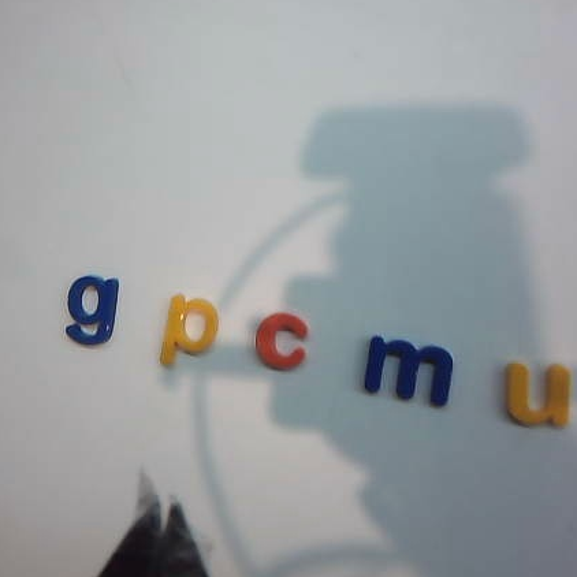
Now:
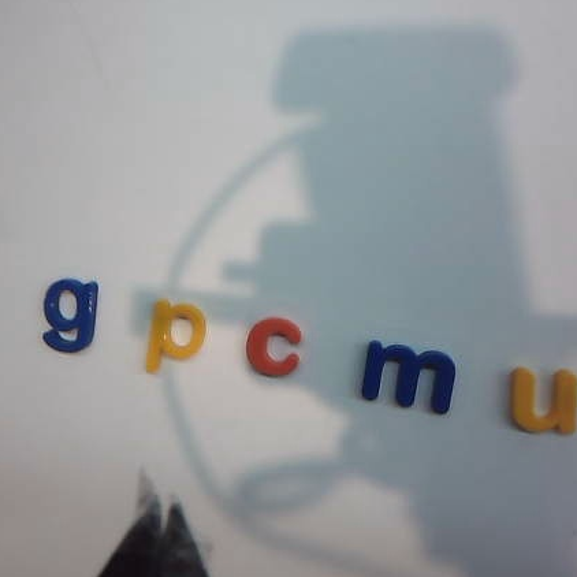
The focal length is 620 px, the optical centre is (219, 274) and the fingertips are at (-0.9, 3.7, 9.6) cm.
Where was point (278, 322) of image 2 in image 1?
[287, 318]
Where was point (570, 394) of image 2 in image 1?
[563, 388]
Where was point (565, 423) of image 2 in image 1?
[558, 416]
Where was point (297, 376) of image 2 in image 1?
[303, 369]
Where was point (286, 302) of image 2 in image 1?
[296, 303]
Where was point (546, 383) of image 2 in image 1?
[539, 378]
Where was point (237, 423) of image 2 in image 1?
[245, 414]
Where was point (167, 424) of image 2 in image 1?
[178, 415]
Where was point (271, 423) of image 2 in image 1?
[277, 414]
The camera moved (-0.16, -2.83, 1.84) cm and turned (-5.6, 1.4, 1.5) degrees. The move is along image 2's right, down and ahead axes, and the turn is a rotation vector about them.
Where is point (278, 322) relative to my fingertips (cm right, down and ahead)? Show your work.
Same point in image 1: (287, 318)
Lens distortion: small
Corrected for the turn = (287, 318) rotated by (5.6, -1.4, -1.5) degrees = (272, 256)
Disparity in y = 256 − 322 = -66 px
Pixels from centre = 256 − 274 = -18 px
Depth = (focal length × move down − pixels from centre × move ahead) ÷ disparity = (620 × (-2.83) − (-18) × 1.84) ÷ (-66) = (-1754.6 − (-33.12)) ÷ (-66) = -1721.48 ÷ (-66) = 26.1 cm
Right of the camera = (x − centre x) × depth ÷ focal length = (278 − 219) × 26.1 ÷ 620 = 2.5 cm
Down from the camera = (y − centre y) × depth ÷ focal length = (322 − 274) × 26.1 ÷ 620 = 2.0 cm
Offset = (right, down, depth) − fingertips = (2.5, 2.0, 26.1) − (-0.9, 3.7, 9.6) = (3.4, -1.7, 16.5) cm
Between the fingers? no
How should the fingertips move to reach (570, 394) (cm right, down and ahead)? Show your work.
Same point in image 1: (563, 388)
Lens distortion: small
Corrected for the turn = (563, 388) rotated by (5.6, -1.4, -1.5) degrees = (541, 317)
Disparity in y = 317 − 394 = -77 px
Pixels from centre = 317 − 274 = 43 px
Depth = (focal length × move down − pixels from centre × move ahead) ÷ disparity = (620 × (-2.83) − 43 × 1.84) ÷ (-77) = (-1754.6 − 79.12) ÷ (-77) = -1833.72 ÷ (-77) = 23.8 cm
Right of the camera = (x − centre x) × depth ÷ focal length = (570 − 219) × 23.8 ÷ 620 = 13.5 cm
Down from the camera = (y − centre y) × depth ÷ focal length = (394 − 274) × 23.8 ÷ 620 = 4.6 cm
Offset = (right, down, depth) − fingertips = (13.5, 4.6, 23.8) − (-0.9, 3.7, 9.6) = (14.4, 0.9, 14.2) cm
Between the fingers? no
